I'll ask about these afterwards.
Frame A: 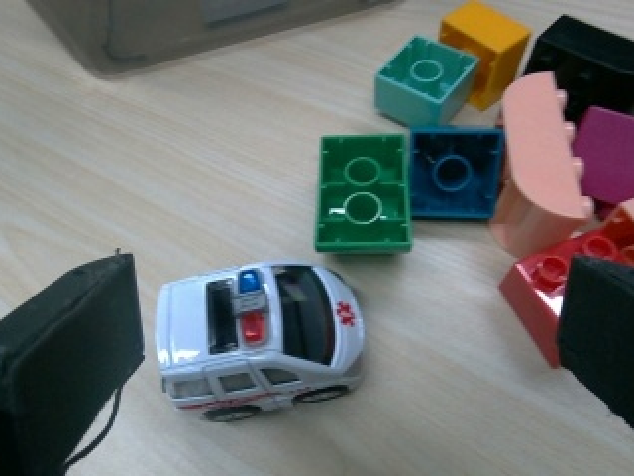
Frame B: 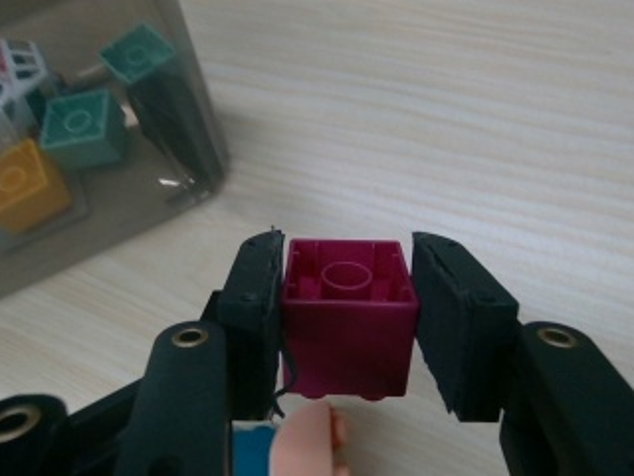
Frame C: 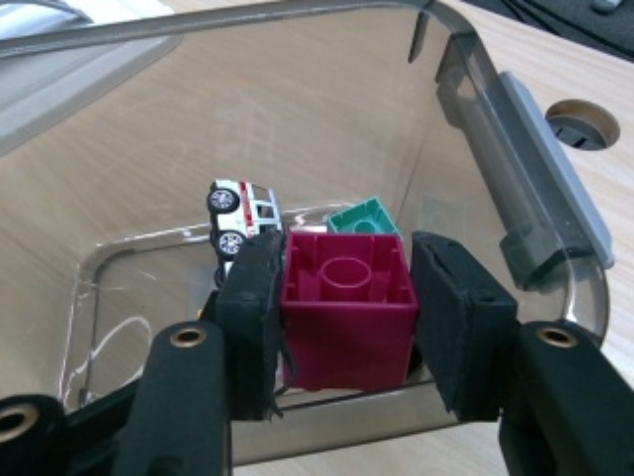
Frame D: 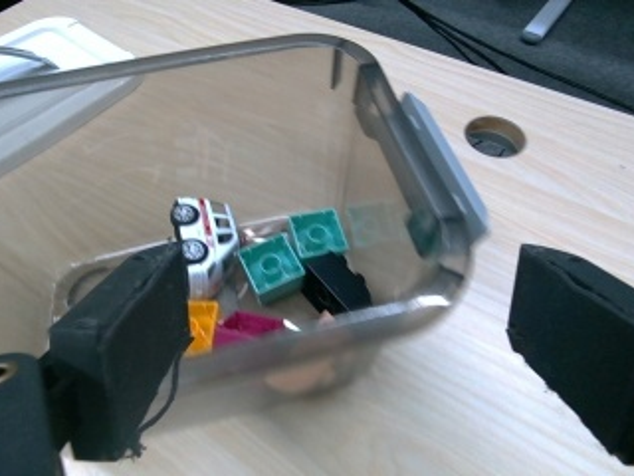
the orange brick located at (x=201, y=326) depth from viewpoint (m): 0.245
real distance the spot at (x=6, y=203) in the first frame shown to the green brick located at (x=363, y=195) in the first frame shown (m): 0.166
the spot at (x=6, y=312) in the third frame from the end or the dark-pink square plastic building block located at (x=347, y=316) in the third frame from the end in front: dark-pink square plastic building block located at (x=347, y=316) in the third frame from the end
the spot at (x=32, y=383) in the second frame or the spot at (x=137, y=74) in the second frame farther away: spot at (x=137, y=74) in the second frame
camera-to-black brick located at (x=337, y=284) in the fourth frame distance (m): 0.247
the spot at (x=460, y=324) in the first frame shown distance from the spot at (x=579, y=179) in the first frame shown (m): 0.062
